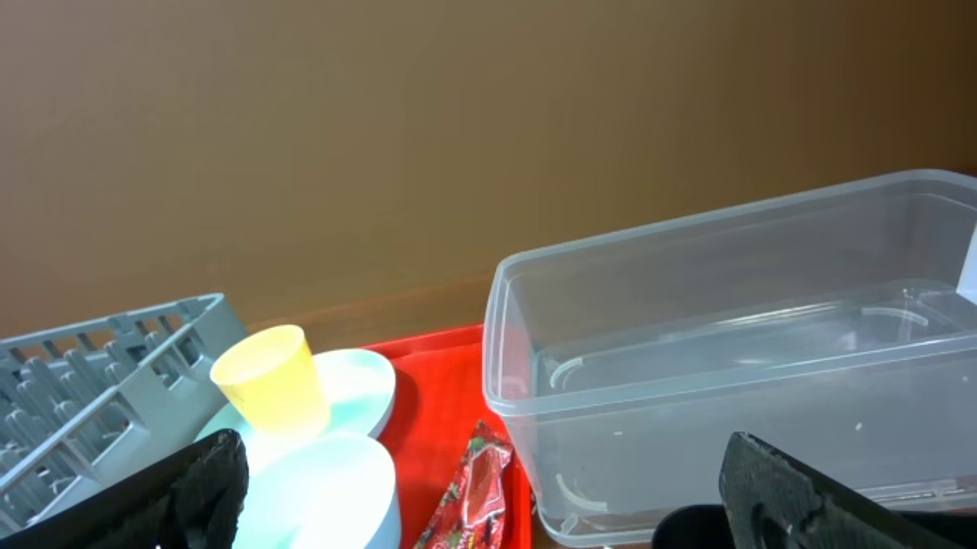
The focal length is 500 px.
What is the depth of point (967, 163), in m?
0.540
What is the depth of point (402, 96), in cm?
55.8
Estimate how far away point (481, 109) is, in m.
0.557
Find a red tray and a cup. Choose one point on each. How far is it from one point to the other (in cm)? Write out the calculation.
Red tray: at (438, 403), depth ~ 41.8 cm
Cup: at (263, 374), depth ~ 36.2 cm
Difference in the image plane ~ 12.9 cm
Depth difference = 41.8 - 36.2 = 5.6 cm
Straight-line distance = sqrt(difference in the image plane**2 + depth difference**2) = sqrt(12.9**2 + 5.6**2) = 14.1 cm
